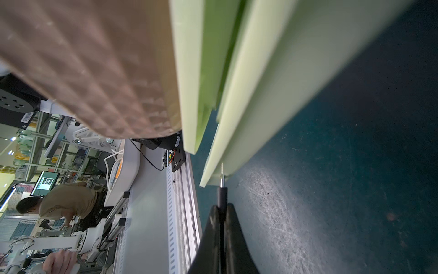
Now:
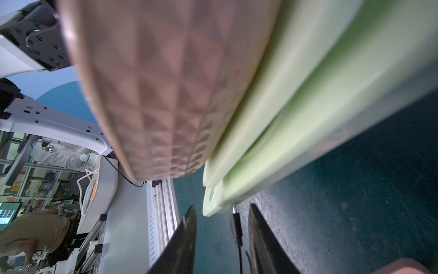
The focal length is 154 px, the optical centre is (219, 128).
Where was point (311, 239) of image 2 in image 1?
[345, 248]
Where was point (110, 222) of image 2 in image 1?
[132, 200]
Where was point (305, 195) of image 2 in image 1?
[341, 199]
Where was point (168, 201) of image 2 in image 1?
[187, 187]
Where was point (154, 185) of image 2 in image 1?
[173, 170]
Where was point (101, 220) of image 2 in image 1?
[125, 196]
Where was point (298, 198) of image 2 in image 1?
[332, 201]
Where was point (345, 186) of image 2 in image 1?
[395, 195]
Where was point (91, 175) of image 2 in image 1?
[116, 155]
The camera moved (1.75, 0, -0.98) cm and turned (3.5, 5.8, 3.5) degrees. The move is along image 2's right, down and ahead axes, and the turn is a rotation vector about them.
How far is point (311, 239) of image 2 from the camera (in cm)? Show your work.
In image 1: (345, 248)
Lens distortion: small, but non-square pixels can throw off triangulation
Estimated depth: about 18.1 cm
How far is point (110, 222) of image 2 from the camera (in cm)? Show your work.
In image 1: (132, 200)
Lens distortion: small, but non-square pixels can throw off triangulation
Estimated depth: about 67.6 cm
